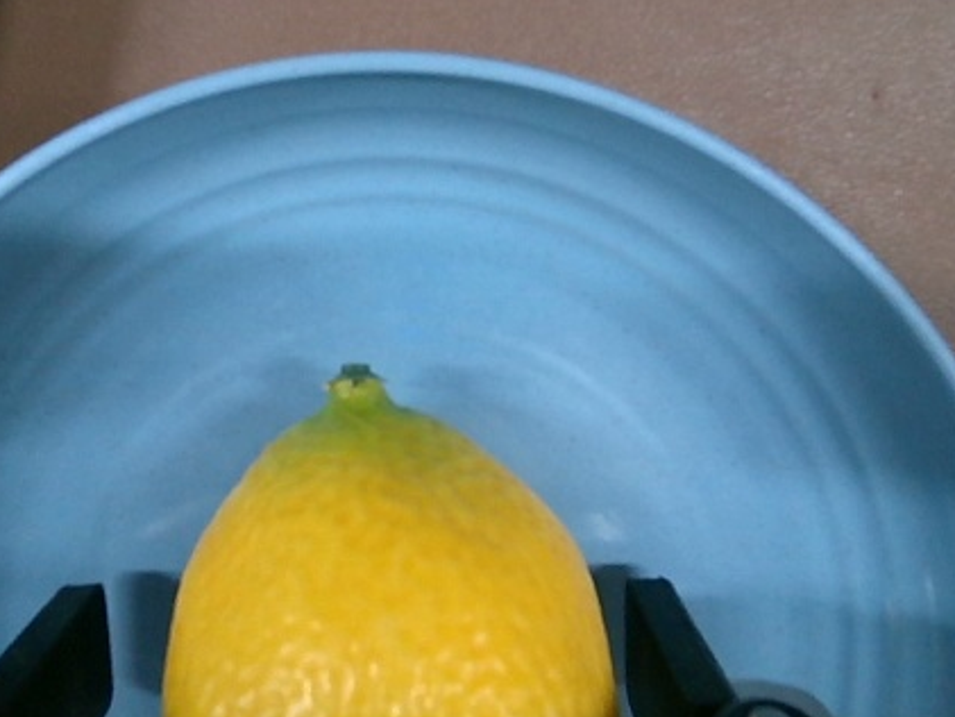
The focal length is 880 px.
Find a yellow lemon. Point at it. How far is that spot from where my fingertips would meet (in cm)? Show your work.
Where the fingertips would meet: at (369, 593), depth ≈ 16.4 cm
Yellow lemon: at (389, 613), depth ≈ 9.5 cm
Forward = object depth - fingertip depth = 9.5 - 16.4 = -6.9 cm
Right of the fingertips ≈ 0.7 cm
Down from the fingertips ≈ -2.3 cm
Total distance = √(forward² + right² + down²) = √((-6.9)² + 0.7² + (-2.3)²) = 7.3 cm
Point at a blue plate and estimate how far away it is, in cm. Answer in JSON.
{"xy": [717, 314], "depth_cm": 13.6}
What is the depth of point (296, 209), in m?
0.138
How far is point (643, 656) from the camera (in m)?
0.135
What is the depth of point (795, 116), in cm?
14.7
